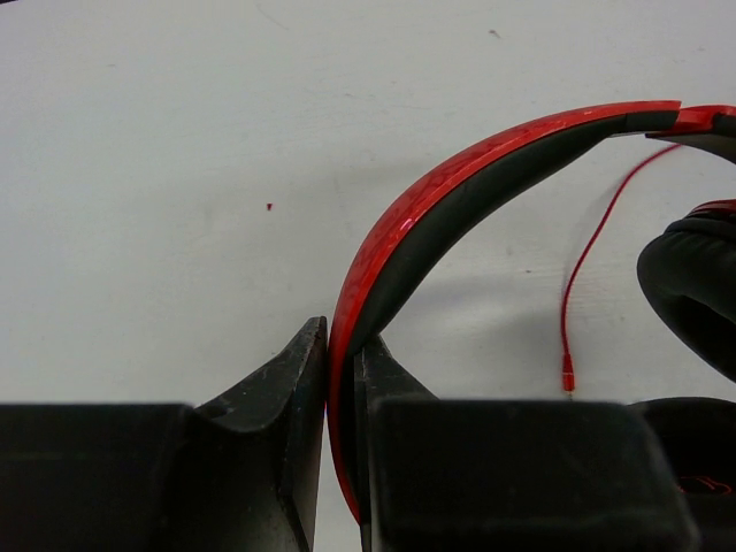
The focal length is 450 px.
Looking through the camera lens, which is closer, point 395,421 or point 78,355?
point 395,421

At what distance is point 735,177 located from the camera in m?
0.32

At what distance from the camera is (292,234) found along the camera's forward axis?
35.9 centimetres

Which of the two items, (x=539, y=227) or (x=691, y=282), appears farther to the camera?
(x=539, y=227)

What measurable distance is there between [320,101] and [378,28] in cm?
8.0

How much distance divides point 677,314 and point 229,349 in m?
0.29

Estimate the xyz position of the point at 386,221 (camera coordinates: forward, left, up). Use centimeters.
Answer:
(11.6, -0.7, 1.5)

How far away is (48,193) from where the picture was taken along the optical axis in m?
0.40

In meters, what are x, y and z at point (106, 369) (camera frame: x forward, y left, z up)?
(0.365, 0.206, -0.073)

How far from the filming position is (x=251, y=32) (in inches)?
15.44

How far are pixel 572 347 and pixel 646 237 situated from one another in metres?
0.10

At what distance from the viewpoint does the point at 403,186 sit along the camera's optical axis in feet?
1.15

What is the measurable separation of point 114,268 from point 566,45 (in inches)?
16.04

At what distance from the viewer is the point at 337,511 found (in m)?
0.32

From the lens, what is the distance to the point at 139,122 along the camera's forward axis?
396 mm

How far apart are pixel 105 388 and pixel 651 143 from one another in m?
0.46

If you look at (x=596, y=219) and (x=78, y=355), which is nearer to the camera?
(x=596, y=219)

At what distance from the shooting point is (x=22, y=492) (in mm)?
34

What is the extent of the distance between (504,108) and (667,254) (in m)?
0.24

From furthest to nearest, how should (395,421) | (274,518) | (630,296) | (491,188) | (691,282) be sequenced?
(630,296) > (691,282) > (491,188) > (274,518) > (395,421)

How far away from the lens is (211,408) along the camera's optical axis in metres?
0.08

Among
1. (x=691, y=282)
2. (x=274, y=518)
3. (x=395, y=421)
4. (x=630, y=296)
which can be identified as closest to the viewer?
(x=395, y=421)

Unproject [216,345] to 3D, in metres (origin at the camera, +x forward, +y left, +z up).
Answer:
(0.354, 0.112, -0.051)
